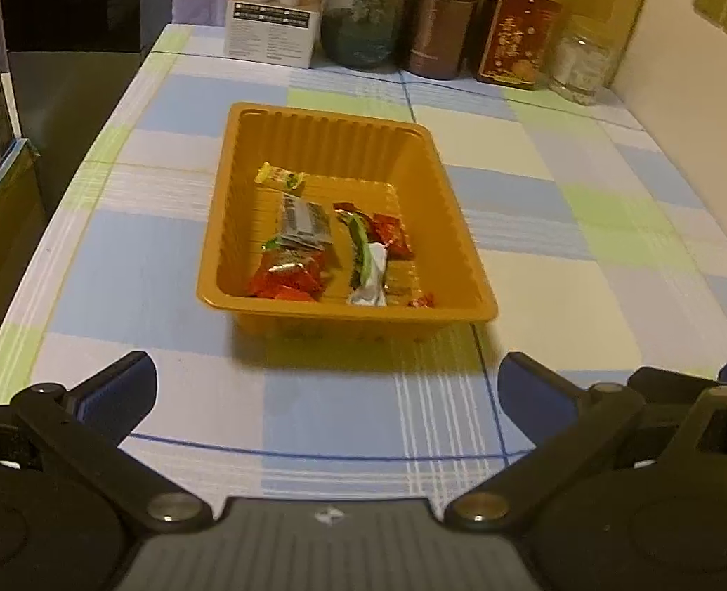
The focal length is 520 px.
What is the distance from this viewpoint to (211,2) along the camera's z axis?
58.45 inches

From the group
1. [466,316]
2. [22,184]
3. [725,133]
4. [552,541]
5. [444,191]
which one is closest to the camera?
[552,541]

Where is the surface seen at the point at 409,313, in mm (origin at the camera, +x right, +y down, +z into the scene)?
(32, 13, 361)

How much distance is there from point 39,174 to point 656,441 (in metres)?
1.261

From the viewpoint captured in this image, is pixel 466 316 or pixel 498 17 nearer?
pixel 466 316

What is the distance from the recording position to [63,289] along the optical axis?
38.3 centimetres

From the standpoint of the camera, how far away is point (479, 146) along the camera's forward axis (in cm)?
66.3

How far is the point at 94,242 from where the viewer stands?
0.422m

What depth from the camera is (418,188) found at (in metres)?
0.517

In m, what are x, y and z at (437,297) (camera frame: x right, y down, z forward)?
(0.062, 0.002, 0.443)

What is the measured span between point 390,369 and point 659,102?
74.8 centimetres

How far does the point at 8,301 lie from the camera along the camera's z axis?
91.4 cm

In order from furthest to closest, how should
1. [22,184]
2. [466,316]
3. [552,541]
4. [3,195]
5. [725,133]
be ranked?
[22,184], [3,195], [725,133], [466,316], [552,541]

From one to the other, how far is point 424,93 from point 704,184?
1.565 feet

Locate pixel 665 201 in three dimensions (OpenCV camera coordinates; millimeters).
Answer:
(446, -124, 670)

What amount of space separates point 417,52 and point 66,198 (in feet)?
1.857

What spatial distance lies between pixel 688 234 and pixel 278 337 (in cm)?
57.6

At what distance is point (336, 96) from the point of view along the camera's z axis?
2.238 ft

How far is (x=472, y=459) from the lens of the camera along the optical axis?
0.367 m

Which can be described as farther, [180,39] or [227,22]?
[180,39]

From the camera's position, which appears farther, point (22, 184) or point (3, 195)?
point (22, 184)

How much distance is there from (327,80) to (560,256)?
16.29 inches

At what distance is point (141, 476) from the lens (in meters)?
0.067
